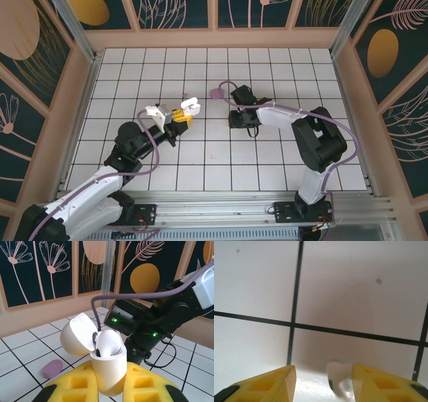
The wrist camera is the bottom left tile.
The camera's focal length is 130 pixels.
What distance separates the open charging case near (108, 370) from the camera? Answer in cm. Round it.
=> 7
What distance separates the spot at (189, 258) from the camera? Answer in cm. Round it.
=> 60
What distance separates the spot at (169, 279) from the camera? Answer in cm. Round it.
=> 68
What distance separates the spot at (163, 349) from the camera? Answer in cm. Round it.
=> 55
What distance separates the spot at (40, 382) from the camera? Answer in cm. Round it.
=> 36
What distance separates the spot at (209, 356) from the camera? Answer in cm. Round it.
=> 53
